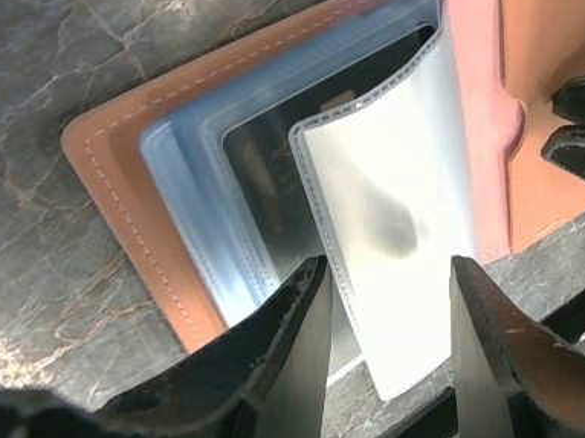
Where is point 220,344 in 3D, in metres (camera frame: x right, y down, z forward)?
(-0.010, 0.018, 0.097)

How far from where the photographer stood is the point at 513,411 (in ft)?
0.219

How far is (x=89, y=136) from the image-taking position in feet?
0.415

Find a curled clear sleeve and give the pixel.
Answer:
(397,203)

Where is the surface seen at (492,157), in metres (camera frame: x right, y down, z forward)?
(0.056, -0.017, 0.180)

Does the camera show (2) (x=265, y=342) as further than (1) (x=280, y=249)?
No

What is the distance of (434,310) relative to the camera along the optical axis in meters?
0.177

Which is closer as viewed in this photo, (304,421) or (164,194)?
(304,421)

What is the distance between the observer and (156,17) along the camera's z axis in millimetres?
125

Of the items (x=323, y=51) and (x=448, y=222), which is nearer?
(x=323, y=51)

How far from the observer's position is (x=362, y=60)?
0.135 meters

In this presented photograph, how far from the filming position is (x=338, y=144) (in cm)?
13.8

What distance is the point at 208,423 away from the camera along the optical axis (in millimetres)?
61

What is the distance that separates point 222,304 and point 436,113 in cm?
6.5

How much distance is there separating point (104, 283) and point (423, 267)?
75mm

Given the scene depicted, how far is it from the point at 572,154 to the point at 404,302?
58 millimetres

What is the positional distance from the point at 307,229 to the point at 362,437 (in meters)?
0.117

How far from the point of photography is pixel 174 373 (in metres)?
0.088
